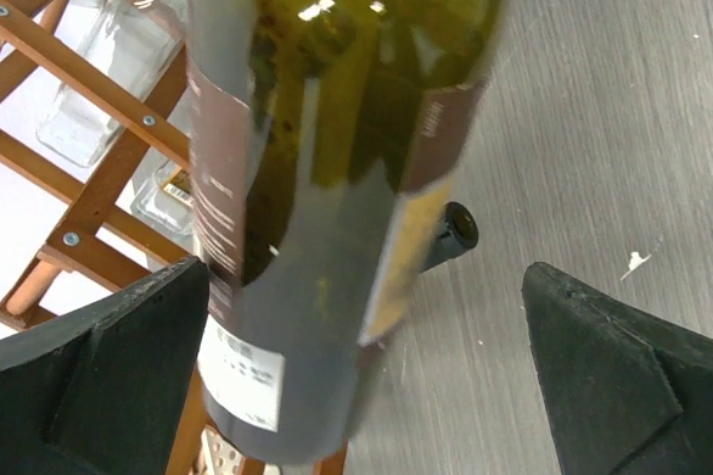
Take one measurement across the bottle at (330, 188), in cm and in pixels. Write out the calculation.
Real size: about 6.5 cm
Edge pixels: (192, 188), (448, 188)
Size in pixels = 448 - 192 = 256 px
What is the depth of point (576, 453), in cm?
11.1
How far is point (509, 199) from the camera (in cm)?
36.1
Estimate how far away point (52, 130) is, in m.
0.444
